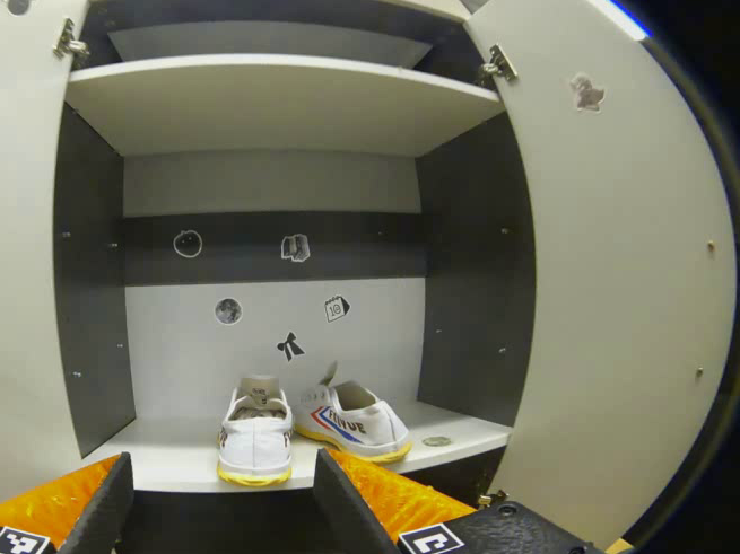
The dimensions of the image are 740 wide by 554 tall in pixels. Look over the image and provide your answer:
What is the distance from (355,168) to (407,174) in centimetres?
9.9

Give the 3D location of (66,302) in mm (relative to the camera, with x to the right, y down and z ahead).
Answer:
(-267, 24, 238)

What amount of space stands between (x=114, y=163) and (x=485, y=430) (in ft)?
2.051

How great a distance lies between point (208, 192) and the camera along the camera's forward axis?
47.7 centimetres

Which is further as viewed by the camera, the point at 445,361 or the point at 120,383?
the point at 445,361

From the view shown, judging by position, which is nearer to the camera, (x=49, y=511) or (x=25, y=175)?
(x=49, y=511)

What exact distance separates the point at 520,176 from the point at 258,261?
384mm

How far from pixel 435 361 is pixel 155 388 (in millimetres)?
440

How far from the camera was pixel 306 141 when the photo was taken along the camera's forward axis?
475 millimetres

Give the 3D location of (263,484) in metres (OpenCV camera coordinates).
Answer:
(-0.072, 0.193, 0.243)

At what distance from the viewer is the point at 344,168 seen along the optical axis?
0.565 meters

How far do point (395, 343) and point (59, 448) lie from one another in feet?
1.711

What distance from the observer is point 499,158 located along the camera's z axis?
0.407m

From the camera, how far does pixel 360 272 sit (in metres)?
0.582

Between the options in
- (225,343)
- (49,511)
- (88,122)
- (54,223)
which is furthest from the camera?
(225,343)

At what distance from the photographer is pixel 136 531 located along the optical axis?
316mm

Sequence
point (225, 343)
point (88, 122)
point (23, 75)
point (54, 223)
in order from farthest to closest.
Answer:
point (225, 343) → point (88, 122) → point (54, 223) → point (23, 75)

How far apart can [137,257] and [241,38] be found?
0.396 metres

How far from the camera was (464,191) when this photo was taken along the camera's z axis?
0.482 metres

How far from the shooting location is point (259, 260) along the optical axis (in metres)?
0.512

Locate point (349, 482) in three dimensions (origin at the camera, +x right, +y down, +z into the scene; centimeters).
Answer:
(-0.1, 8.5, 11.6)

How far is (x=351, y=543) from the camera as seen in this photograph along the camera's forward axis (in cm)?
9.1

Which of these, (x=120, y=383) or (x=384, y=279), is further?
(x=384, y=279)
